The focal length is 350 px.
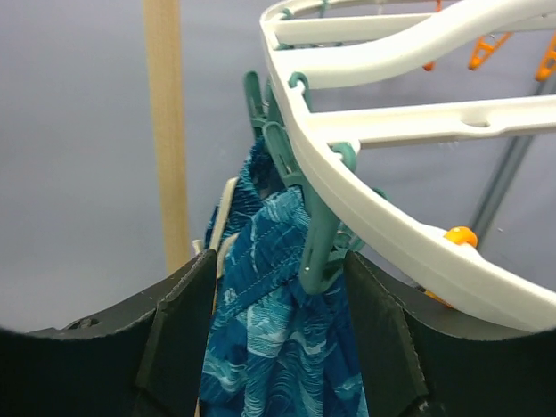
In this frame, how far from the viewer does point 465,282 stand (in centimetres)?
8.7

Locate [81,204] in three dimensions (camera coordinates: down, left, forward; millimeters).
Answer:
(-4, 207, 368)

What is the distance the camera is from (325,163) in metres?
0.12

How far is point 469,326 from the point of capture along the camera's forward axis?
7.0cm

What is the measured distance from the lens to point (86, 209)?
14.72 inches

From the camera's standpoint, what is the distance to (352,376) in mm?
213

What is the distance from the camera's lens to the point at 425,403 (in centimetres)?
6.7

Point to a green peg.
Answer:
[315, 250]

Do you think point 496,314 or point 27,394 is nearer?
point 27,394

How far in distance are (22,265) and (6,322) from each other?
84mm

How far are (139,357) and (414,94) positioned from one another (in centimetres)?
51.4

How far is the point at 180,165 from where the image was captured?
0.506ft

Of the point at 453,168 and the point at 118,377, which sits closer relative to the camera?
the point at 118,377

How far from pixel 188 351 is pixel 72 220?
0.33 metres

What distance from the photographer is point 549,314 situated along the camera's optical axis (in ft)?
0.24

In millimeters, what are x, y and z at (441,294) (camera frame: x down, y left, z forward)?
(24, -45, 94)

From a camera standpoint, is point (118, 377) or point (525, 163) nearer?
point (118, 377)

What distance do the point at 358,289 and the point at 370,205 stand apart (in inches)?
1.27
